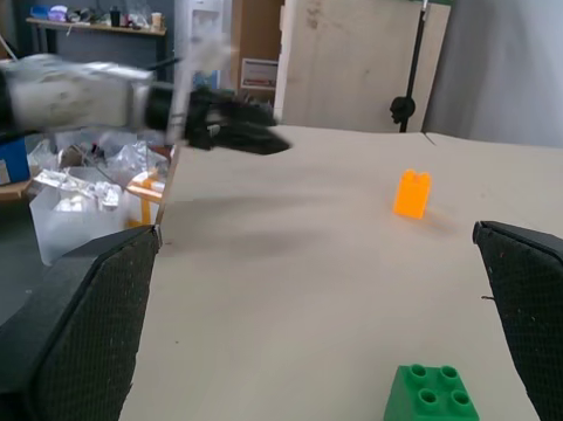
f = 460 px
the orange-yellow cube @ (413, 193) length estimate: 52mm
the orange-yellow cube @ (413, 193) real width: 34mm
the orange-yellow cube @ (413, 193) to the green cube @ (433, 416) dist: 322mm
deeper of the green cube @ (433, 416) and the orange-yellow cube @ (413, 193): the orange-yellow cube
